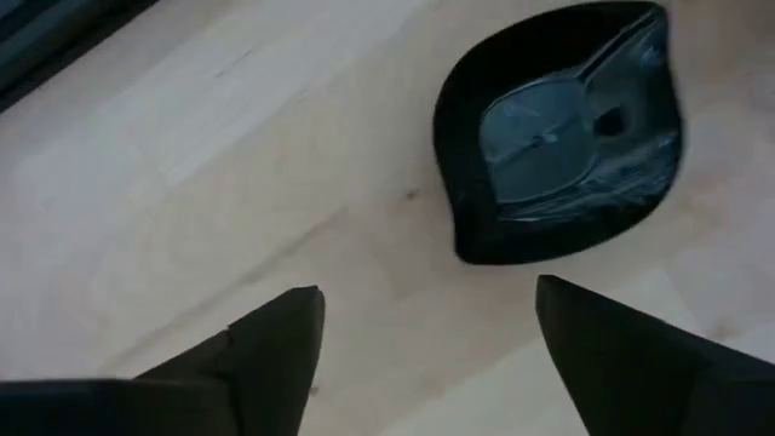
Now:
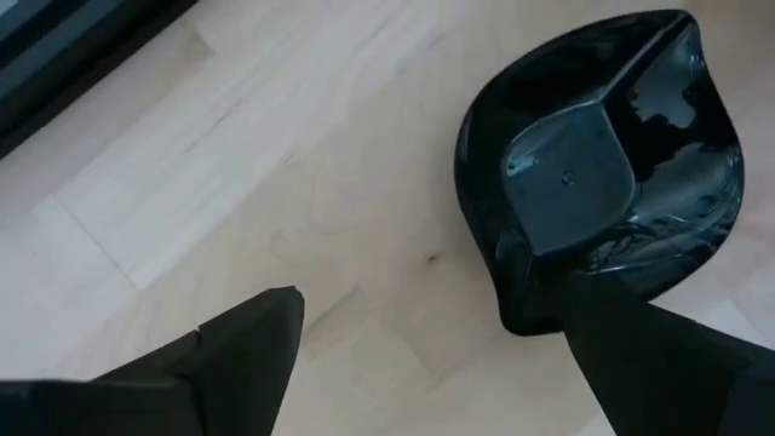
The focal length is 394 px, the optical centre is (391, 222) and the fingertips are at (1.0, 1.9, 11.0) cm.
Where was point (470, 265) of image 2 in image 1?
[439, 205]
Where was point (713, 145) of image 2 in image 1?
[656, 127]
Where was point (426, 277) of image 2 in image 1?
[401, 210]
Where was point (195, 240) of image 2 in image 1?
[216, 153]
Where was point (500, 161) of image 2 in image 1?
[479, 120]
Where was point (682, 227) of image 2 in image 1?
[604, 188]
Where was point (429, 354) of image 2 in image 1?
[395, 273]
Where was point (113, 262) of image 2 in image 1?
[149, 162]
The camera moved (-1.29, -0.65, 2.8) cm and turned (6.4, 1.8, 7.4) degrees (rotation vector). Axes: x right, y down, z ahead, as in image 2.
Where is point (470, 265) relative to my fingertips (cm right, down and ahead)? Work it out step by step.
Match in image 1: (439, 205)
Lens distortion: small
Corrected for the turn = (439, 205) rotated by (-6.4, -1.8, -7.4) degrees = (427, 244)
Parallax in x = 427 − 470 = -43 px
Pixels from centre = 427 − 391 = 36 px
Depth = (focal length × move right − pixels from centre × move ahead) / parallax = (394 × (-1.29) − 36 × 2.8) / (-43) = (-508.26 − 100.8) / (-43) = -609.06 / (-43) = 14.2 cm
Right of the camera = (x − centre x) × depth / focal length = (470 − 391) × 14.2 / 394 = 2.8 cm
Down from the camera = (y − centre y) × depth / focal length = (265 − 222) × 14.2 / 394 = 1.5 cm
From the fingertips = (right, down, depth) − fingertips = (2.8, 1.5, 14.2) − (1.0, 1.9, 11.0) = (1.8, -0.4, 3.2) cm
Would the fingertips close on that exact spot? no
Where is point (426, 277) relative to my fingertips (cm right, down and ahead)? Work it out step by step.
Match in image 1: (401, 210)
Lens distortion: small
Corrected for the turn = (401, 210) rotated by (-6.4, -1.8, -7.4) degrees = (390, 254)
Parallax in x = 390 − 426 = -36 px
Pixels from centre = 390 − 391 = -1 px
Depth = (focal length × move right − pixels from centre × move ahead) / parallax = (394 × (-1.29) − (-1) × 2.8) / (-36) = (-508.26 − (-2.8)) / (-36) = -505.46 / (-36) = 14.0 cm
Right of the camera = (x − centre x) × depth / focal length = (426 − 391) × 14.0 / 394 = 1.2 cm
Down from the camera = (y − centre y) × depth / focal length = (277 − 222) × 14.0 / 394 = 2.0 cm
From the fingertips = (right, down, depth) − fingertips = (1.2, 2.0, 14.0) − (1.0, 1.9, 11.0) = (0.2, 0.1, 3.0) cm
Would the fingertips close on that exact spot? no
